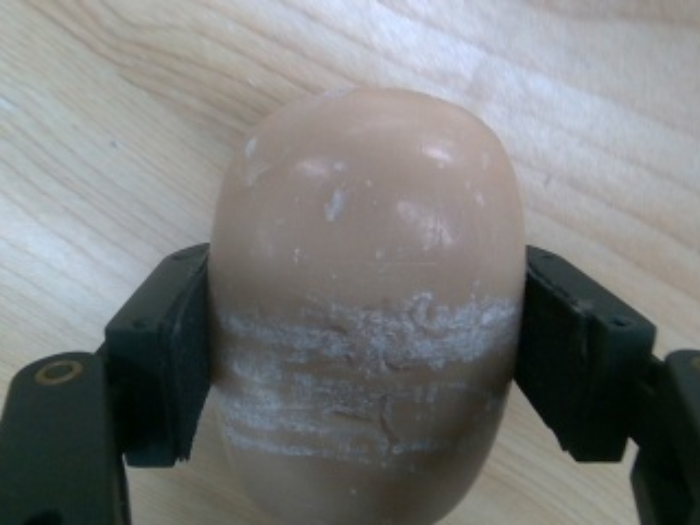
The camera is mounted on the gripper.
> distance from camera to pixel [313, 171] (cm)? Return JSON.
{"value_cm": 6.7}
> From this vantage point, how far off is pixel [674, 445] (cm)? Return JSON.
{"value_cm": 6.0}
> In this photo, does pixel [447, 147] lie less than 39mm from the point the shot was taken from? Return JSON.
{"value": false}
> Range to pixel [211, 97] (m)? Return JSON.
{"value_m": 0.102}
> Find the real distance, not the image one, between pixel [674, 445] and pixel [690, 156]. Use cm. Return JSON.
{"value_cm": 7.6}
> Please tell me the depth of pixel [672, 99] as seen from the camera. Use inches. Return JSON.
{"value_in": 4.1}
